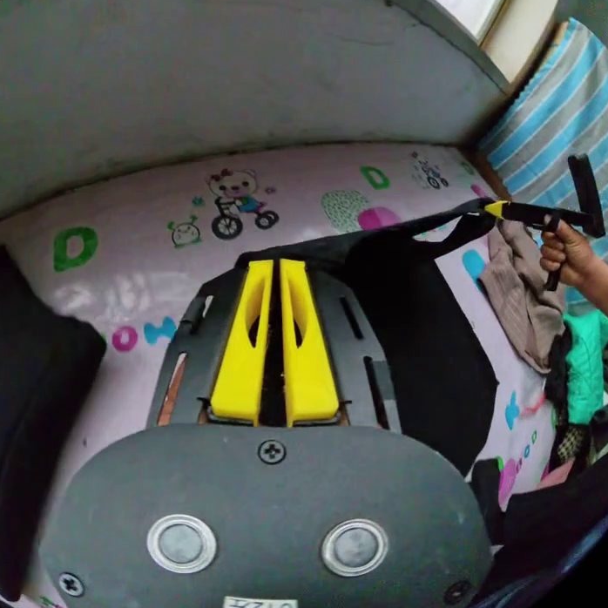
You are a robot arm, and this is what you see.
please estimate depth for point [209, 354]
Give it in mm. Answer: I'd say 77 mm.
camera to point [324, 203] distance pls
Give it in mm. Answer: 441 mm.
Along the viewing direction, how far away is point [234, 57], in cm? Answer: I'd estimate 23.5 cm.
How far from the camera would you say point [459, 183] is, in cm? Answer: I'd say 70.3 cm.
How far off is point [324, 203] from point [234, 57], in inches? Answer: Best guess: 11.8 in.
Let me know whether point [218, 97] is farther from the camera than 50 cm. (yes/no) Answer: No
